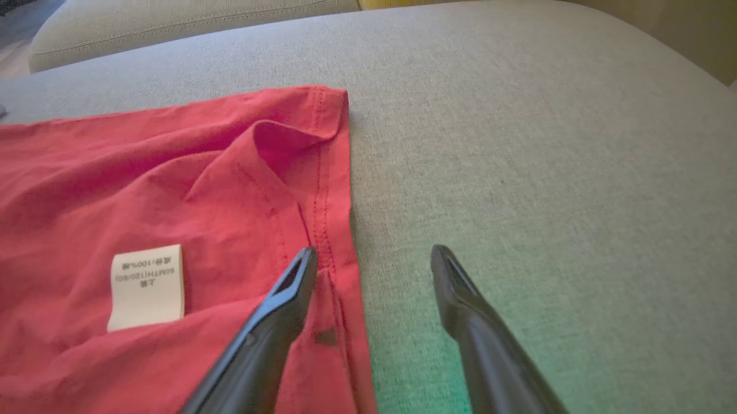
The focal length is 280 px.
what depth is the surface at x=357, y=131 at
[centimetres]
16.5 centimetres.
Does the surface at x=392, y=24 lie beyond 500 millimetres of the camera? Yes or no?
No.
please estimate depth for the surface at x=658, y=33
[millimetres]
333 millimetres.
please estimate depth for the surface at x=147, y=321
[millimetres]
108 millimetres.
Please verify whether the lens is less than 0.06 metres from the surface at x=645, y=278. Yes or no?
No.
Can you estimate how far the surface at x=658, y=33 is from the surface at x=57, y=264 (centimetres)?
61.2 centimetres.
